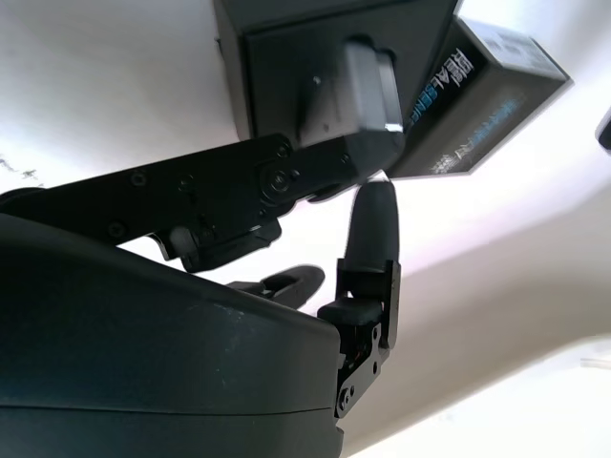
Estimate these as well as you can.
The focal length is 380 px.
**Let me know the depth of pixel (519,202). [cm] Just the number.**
62.7

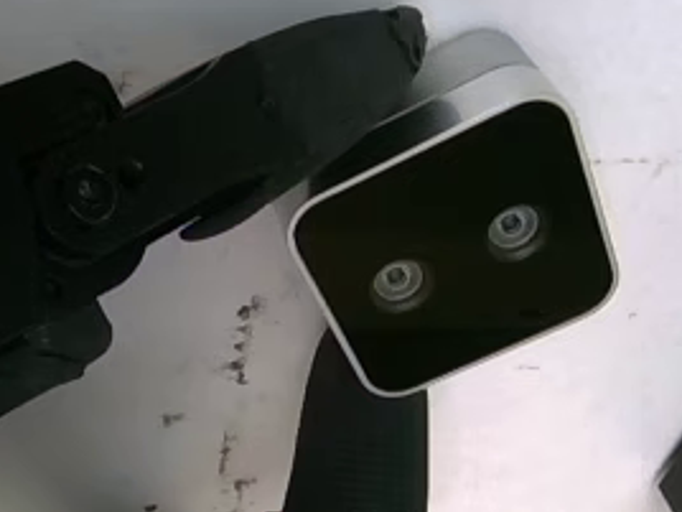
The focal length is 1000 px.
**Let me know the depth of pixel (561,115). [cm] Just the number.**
13.7

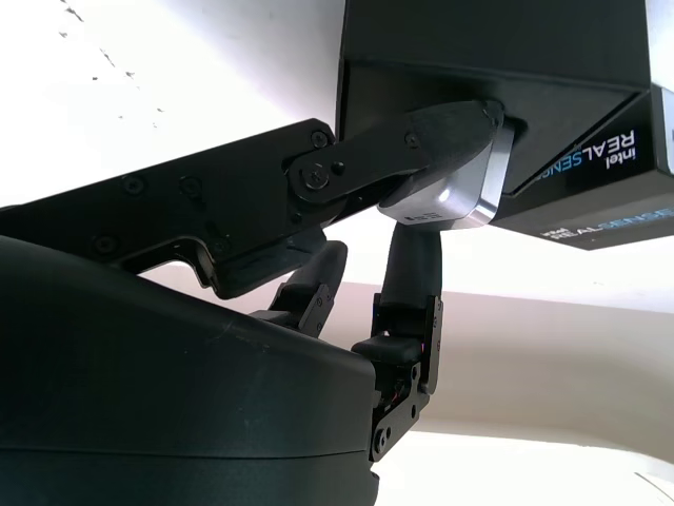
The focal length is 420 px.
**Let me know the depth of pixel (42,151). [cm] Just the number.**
27.8

